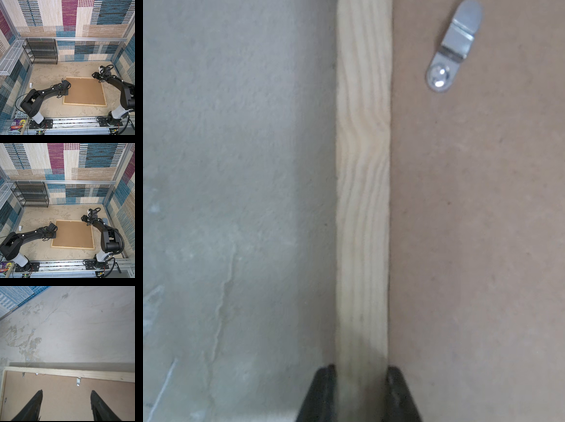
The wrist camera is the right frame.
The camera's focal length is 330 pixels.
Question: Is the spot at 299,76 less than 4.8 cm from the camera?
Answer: no

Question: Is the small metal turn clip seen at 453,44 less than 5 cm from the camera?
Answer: no

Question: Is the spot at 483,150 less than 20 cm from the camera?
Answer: yes

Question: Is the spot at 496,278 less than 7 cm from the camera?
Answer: no

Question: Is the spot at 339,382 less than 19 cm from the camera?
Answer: yes

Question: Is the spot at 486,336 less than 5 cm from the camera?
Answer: no

